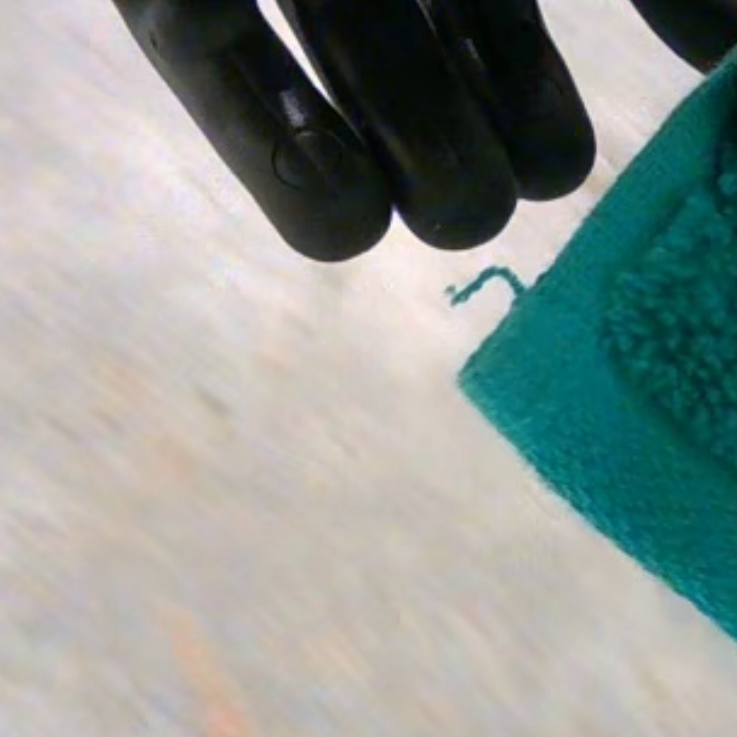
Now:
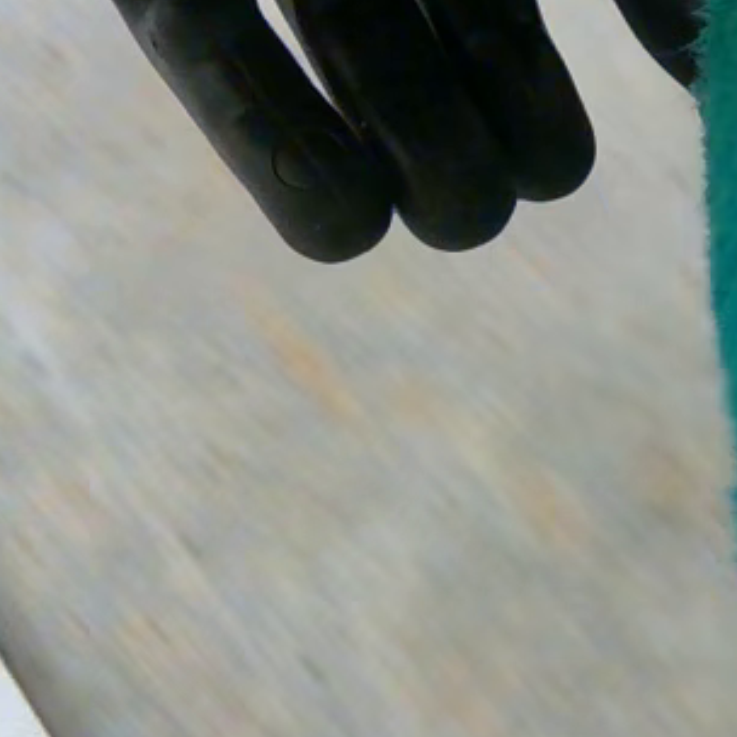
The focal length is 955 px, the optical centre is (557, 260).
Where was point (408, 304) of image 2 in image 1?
[344, 658]
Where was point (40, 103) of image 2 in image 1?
[1, 368]
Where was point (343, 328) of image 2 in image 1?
[269, 675]
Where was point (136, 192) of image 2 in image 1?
[80, 484]
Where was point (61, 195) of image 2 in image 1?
[0, 473]
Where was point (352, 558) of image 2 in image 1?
out of view
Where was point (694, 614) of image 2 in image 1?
out of view
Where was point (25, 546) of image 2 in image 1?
out of view
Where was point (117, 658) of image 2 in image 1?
out of view
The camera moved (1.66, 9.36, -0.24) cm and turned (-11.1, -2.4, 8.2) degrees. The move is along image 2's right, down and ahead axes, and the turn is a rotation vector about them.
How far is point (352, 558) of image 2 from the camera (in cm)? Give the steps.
Same point in image 1: out of view, so can't triangulate
Depth ≈ 49.1 cm
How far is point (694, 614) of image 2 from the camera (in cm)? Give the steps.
Same point in image 1: out of view, so can't triangulate
Depth ≈ 45.2 cm
